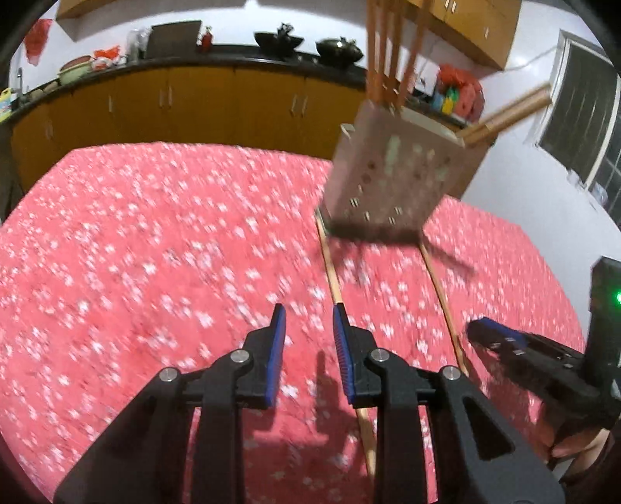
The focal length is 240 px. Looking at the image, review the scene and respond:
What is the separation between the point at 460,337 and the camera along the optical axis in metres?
0.198

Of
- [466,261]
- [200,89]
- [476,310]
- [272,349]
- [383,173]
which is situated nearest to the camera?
[272,349]

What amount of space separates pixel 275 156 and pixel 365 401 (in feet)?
1.198

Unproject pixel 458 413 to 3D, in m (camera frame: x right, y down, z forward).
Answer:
(0.043, 0.046, 0.047)

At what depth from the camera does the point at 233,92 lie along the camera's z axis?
1015 mm

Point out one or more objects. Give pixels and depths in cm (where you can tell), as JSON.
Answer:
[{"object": "red floral tablecloth", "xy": [155, 252], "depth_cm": 18.3}, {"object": "dark counter", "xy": [194, 59]}, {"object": "perforated metal utensil holder", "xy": [392, 178], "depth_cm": 21.0}]

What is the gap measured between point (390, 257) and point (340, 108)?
124.5 centimetres

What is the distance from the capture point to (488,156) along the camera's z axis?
143.9 cm

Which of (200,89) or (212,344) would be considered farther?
(200,89)

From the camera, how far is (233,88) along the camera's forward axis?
1.001 m

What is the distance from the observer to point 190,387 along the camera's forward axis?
0.065 meters

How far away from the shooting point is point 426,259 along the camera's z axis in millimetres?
271

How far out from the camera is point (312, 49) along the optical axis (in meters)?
1.249

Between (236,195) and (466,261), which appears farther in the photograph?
(466,261)

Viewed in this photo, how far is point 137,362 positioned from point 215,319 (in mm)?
69

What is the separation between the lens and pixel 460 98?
4.328 ft

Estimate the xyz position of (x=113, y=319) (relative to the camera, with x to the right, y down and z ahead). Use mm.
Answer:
(-149, 50, 130)

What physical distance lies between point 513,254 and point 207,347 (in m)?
0.574
